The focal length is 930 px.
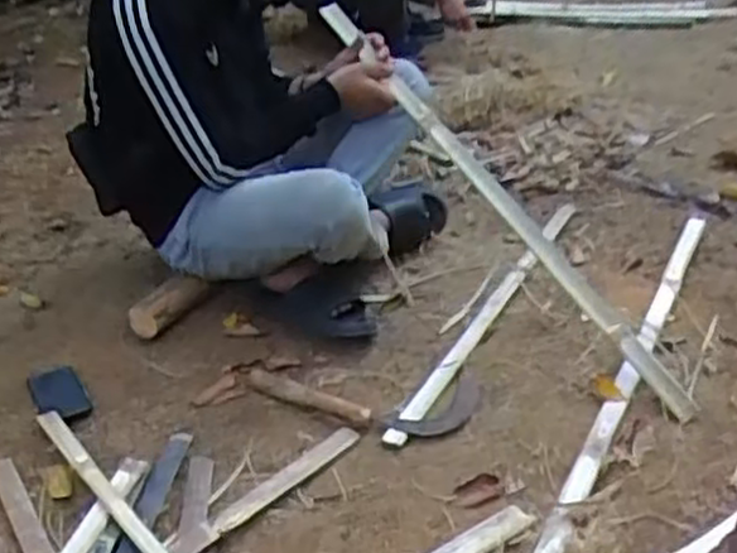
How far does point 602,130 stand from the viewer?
242.7cm

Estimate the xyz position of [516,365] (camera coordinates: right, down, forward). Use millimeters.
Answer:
(233, 141, 1475)

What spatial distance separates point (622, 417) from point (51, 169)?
1474 millimetres

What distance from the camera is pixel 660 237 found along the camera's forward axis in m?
1.924

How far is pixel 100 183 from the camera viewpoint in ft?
5.329

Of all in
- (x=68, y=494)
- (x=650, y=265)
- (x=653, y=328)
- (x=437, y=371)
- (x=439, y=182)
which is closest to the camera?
(x=68, y=494)

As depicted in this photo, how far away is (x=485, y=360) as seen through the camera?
147.5cm

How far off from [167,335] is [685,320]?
2.939 ft

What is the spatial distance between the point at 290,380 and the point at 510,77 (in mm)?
1367

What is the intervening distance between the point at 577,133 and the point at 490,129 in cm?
23.5

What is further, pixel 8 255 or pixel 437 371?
pixel 8 255

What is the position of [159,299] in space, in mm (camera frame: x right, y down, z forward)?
(-344, 39, 1520)

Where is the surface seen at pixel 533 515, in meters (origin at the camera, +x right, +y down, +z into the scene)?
(0.213, 0.310, 1.204)

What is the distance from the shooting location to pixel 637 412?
55.08 inches

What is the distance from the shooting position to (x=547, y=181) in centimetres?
211.6

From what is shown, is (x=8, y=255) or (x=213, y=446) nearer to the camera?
(x=213, y=446)

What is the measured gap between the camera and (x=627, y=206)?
2042 millimetres

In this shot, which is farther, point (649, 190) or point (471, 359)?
point (649, 190)

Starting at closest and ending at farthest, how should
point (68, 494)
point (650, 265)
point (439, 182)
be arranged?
point (68, 494), point (650, 265), point (439, 182)

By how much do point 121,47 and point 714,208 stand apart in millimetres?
1301

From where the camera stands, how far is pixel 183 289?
5.114 ft

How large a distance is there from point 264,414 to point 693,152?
143.5cm

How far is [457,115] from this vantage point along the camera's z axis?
7.611 feet
